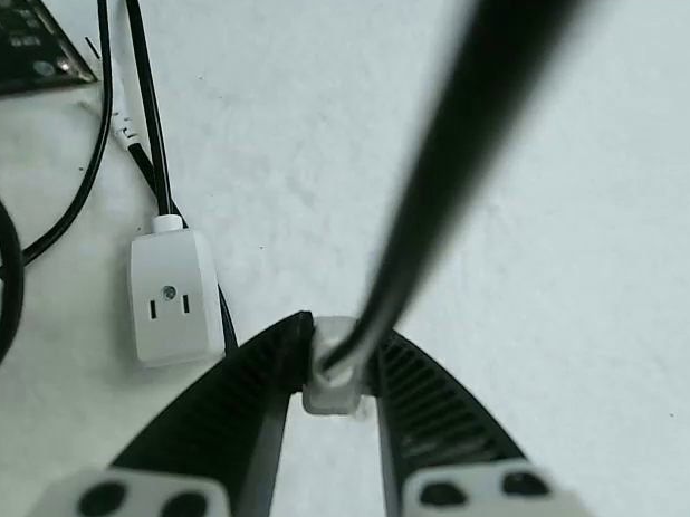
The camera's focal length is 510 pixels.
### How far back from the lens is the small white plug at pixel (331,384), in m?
0.120 m

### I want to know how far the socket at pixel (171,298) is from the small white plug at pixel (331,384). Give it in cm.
9.2 cm

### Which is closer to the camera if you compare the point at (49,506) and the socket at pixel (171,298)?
the point at (49,506)

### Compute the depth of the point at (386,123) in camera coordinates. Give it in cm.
24.4 cm

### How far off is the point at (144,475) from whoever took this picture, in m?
0.077 m

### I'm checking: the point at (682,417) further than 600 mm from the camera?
no

